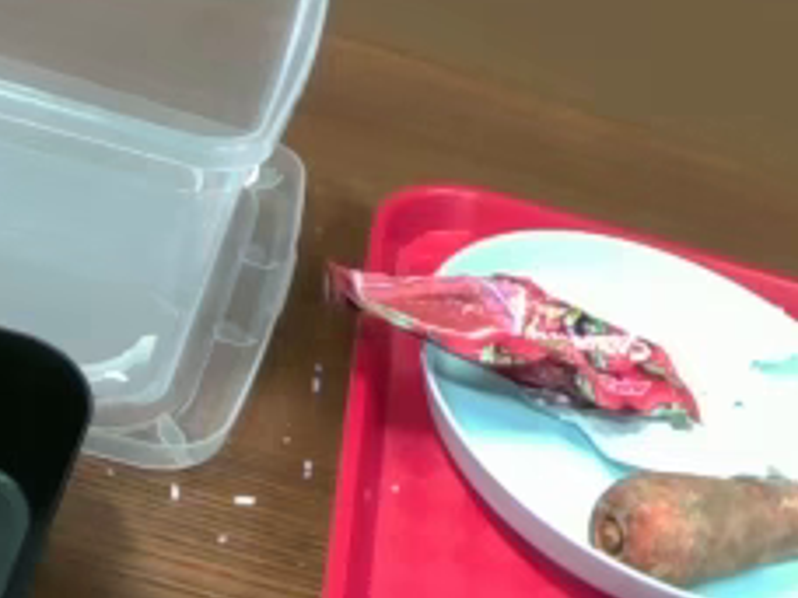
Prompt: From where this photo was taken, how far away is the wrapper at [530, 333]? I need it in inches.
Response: 14.7 inches

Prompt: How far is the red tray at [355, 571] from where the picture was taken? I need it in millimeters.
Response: 309 millimeters

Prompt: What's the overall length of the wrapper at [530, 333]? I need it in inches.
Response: 4.4 inches

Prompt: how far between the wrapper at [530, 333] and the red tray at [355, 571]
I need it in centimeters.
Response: 10.0 centimeters

